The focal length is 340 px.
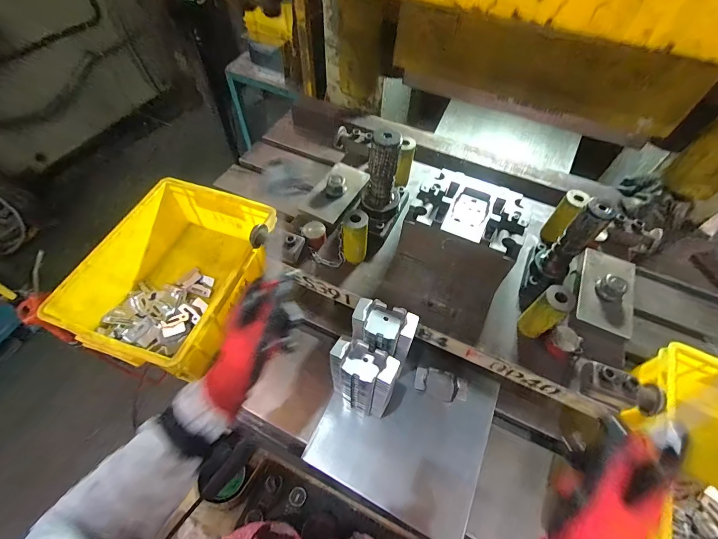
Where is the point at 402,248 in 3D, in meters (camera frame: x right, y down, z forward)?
(0.077, -0.037, 0.602)

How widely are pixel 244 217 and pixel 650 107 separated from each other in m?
0.65

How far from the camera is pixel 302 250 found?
0.60 metres

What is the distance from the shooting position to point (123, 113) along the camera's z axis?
90.20 inches

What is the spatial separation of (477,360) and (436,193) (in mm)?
278

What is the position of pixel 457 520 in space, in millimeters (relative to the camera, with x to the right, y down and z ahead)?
(145, 371, 503)

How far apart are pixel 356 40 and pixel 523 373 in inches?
19.34

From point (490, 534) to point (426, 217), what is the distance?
1.590 feet

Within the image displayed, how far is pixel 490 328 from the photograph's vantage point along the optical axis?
0.54 m

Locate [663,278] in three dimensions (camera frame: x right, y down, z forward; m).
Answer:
(0.682, 0.020, 0.764)

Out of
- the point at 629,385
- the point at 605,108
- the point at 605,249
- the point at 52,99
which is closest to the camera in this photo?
the point at 605,108

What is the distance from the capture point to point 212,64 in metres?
1.66

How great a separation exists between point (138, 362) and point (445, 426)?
0.51 m

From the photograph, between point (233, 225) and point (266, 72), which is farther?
point (266, 72)

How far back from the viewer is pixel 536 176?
0.84 meters

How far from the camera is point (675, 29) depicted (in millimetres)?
102

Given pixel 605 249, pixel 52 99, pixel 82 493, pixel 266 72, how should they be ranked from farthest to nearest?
pixel 52 99
pixel 266 72
pixel 605 249
pixel 82 493

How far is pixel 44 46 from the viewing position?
1855 millimetres

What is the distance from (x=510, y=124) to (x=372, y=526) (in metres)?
1.23

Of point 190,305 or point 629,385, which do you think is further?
point 190,305

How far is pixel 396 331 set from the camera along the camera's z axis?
1.599ft

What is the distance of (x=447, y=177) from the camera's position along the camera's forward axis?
0.59 m

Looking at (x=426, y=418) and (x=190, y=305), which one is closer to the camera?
(x=426, y=418)
